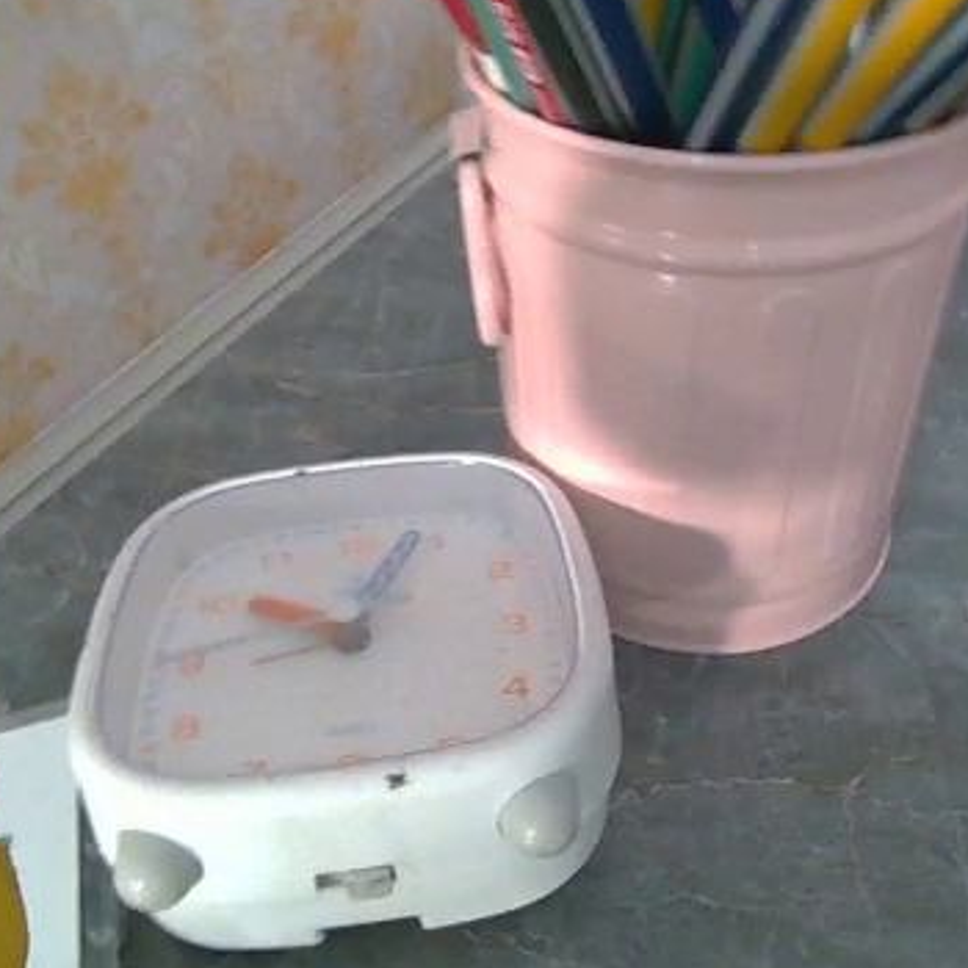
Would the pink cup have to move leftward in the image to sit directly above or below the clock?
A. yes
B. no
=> A
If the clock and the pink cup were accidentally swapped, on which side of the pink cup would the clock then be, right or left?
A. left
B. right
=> B
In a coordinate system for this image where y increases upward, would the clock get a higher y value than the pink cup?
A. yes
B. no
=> B
